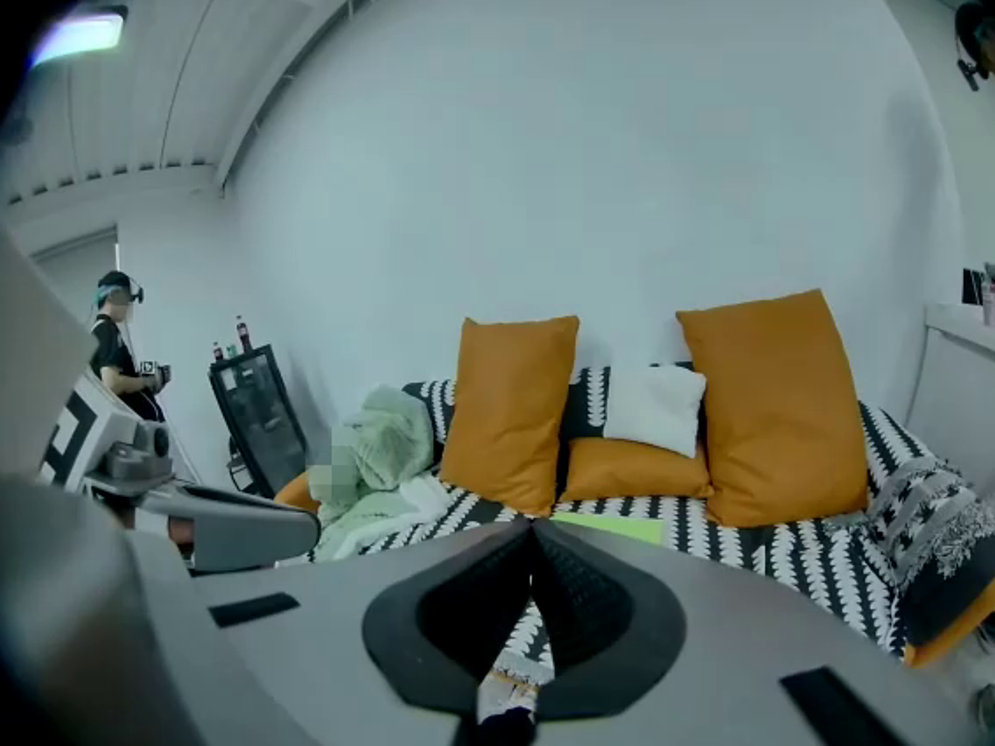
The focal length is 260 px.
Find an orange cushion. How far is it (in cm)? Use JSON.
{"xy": [513, 367], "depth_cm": 65.9}
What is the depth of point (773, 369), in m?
0.449
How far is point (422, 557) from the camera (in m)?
0.071
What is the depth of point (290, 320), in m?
1.333
